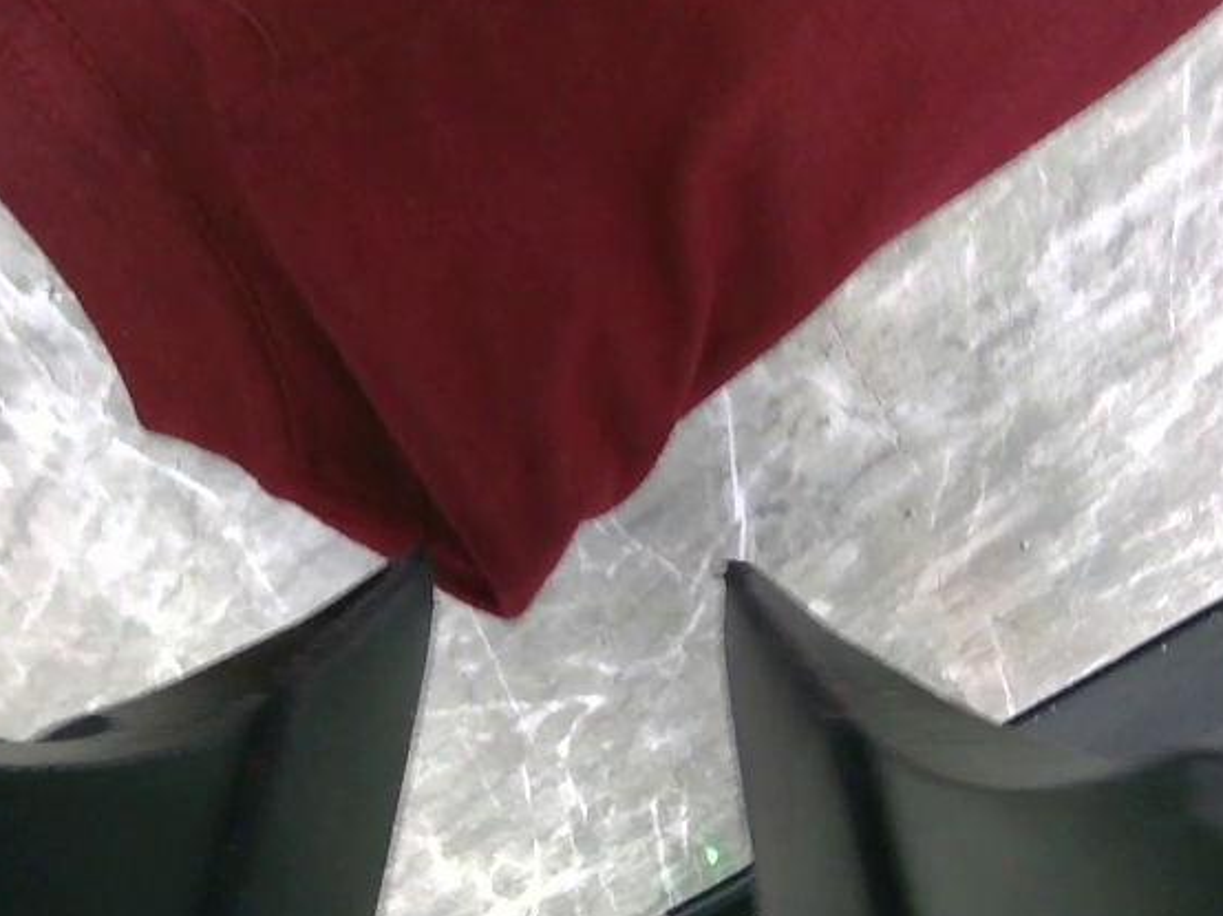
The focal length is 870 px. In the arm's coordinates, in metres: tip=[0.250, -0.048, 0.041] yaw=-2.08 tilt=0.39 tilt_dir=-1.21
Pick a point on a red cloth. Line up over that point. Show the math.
Red cloth: at (416, 224)
Going straight down, the gripper lands at: (544, 482)
Error right in the image ≈ -0.019 m
Error up in the image ≈ 0.052 m
Image right, in the arm's axes = (cos(yaw), sin(yaw)) = (cos(-2.08), sin(-2.08)) = (-0.487, -0.873)
Image up, in the arm's axes = (-sin(yaw), cos(yaw)) = (0.873, -0.487)
Move = error right × image right + error up × image up = -0.019 × (-0.487, -0.873) + 0.052 × (0.873, -0.487) = (0.055, -0.009) m
New position = tip + move = (0.250, -0.048) + (0.055, -0.009) = (0.305, -0.057) m
Length of the move = √(0.055² + (-0.009)²) = 0.056 m
Lined up to begin with (within 0.02 m)? 0.056 ≥ 0.02, so no
